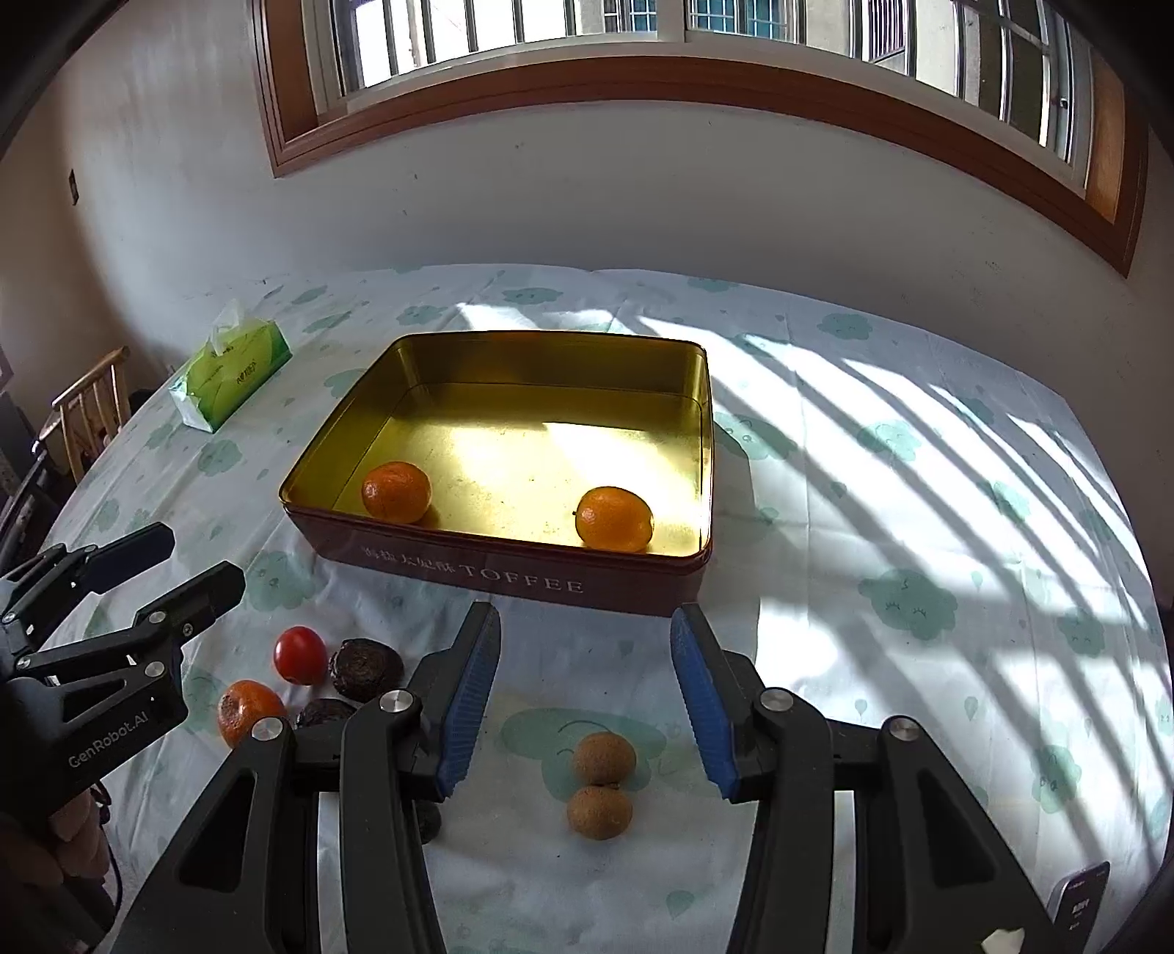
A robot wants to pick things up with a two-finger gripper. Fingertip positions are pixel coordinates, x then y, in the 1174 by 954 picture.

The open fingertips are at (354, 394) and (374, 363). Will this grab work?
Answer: No

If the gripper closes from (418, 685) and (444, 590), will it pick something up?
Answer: No

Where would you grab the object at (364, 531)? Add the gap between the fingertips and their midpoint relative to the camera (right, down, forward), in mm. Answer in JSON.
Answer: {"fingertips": [[363, 596], [442, 522]], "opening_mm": 59, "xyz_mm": [-96, 32, 223]}

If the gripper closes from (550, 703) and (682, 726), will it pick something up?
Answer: No

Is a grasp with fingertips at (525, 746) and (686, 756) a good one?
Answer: Yes

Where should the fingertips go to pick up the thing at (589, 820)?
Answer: [[545, 781], [658, 790]]

